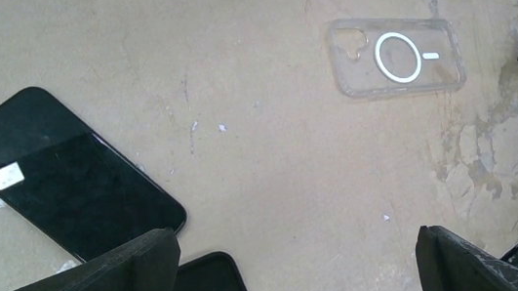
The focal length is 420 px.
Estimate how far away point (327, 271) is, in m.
0.349
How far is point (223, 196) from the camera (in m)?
0.330
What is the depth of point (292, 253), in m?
0.341
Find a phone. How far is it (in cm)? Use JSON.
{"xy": [33, 153], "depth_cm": 28.1}
